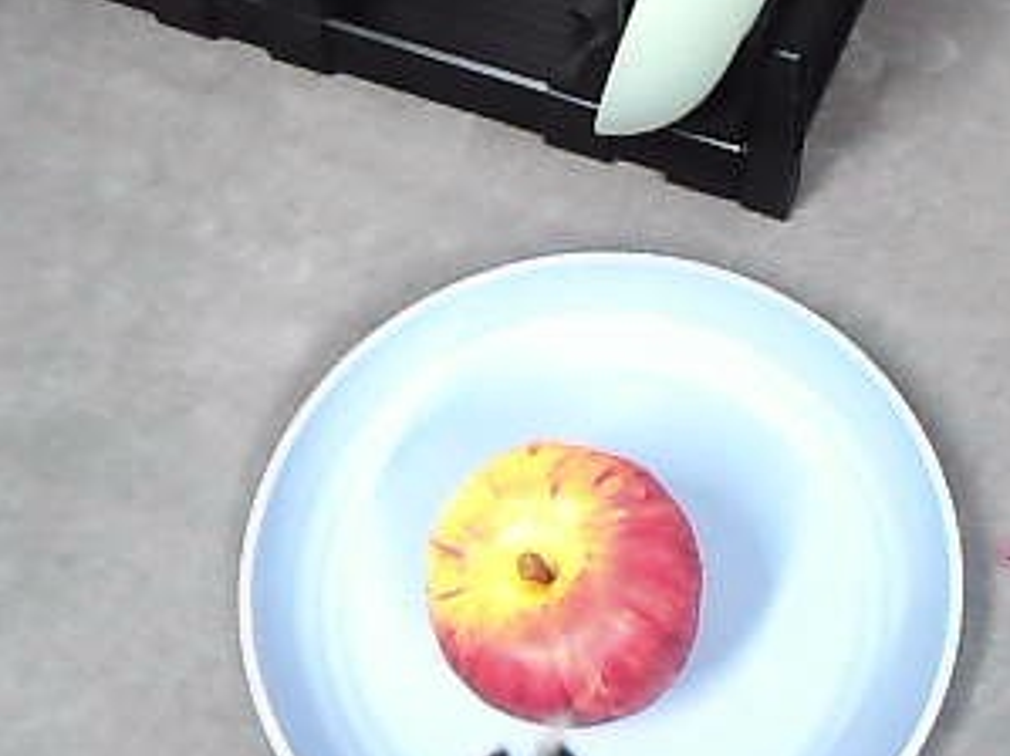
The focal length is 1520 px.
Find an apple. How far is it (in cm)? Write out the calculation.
Position in the image: (565, 575)
Endpoints: (564, 443), (564, 723)
Apparent size = 723 - 443 = 280 px
Physical size ≈ 7.2 cm
Distance = focal length · physical size / apparent size = 1520 · 7.2 / 280 = 39.1 cm
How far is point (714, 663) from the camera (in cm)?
43.2
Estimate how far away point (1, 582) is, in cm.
46.2
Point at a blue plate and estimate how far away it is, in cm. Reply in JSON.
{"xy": [663, 362], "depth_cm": 46.6}
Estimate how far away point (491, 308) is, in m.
0.459
